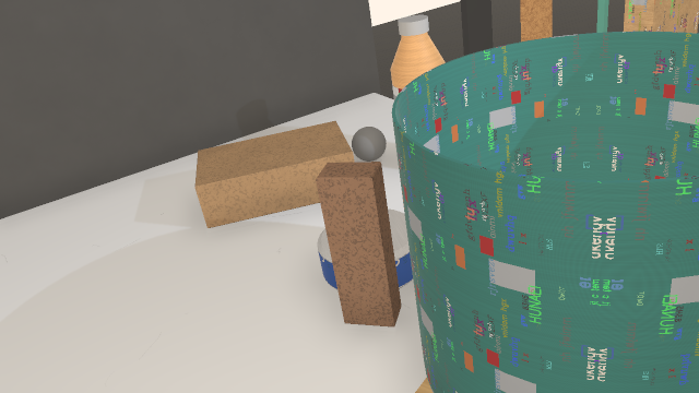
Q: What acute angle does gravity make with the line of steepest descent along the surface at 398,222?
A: about 90°
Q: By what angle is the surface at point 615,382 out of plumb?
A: about 0°
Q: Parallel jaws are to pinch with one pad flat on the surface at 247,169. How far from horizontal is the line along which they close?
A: about 89°
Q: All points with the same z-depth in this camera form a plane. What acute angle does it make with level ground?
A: about 62°
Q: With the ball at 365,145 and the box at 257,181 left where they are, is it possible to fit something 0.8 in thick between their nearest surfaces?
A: no
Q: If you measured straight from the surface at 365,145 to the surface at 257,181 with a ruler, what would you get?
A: about 5.4 in
